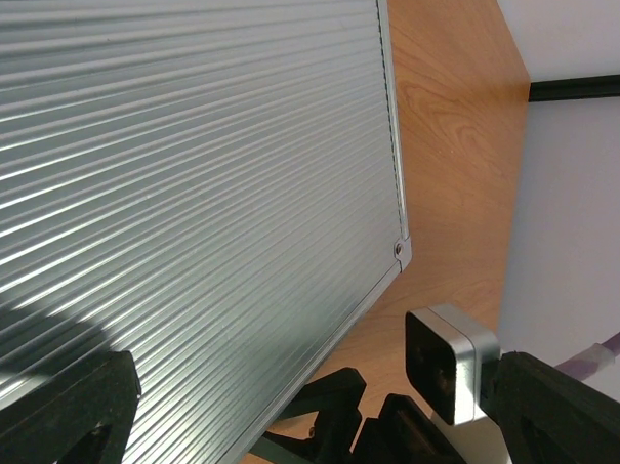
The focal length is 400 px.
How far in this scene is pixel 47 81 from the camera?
3.08 inches

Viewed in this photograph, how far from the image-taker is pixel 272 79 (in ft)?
0.413

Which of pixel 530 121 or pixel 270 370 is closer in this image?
pixel 270 370

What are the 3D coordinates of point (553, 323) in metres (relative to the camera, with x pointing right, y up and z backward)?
(0.459, -0.172, -0.746)

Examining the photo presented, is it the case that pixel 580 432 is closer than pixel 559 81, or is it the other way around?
pixel 580 432

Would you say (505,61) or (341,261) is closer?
(341,261)

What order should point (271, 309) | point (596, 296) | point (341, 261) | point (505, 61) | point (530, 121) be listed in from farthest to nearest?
point (530, 121) → point (596, 296) → point (505, 61) → point (341, 261) → point (271, 309)

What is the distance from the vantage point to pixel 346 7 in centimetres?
15.7

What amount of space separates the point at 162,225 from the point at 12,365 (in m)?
0.042

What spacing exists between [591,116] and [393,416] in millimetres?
768

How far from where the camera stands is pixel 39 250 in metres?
0.080

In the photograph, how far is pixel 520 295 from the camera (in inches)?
30.86

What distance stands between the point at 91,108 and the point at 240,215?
49 millimetres

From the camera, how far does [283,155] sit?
5.32 inches

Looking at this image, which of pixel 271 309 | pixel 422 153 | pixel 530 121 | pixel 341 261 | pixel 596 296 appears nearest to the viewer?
pixel 271 309

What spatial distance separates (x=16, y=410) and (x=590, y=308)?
861 millimetres

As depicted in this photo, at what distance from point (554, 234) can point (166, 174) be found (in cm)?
82.8

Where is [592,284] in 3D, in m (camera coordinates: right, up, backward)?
(0.511, -0.095, -0.714)

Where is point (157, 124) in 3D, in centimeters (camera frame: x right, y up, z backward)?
(-3.7, 2.6, -9.7)

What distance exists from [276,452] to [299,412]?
0.083 feet

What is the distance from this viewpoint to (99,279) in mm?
89

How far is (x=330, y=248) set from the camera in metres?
0.165

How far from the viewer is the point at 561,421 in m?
0.070
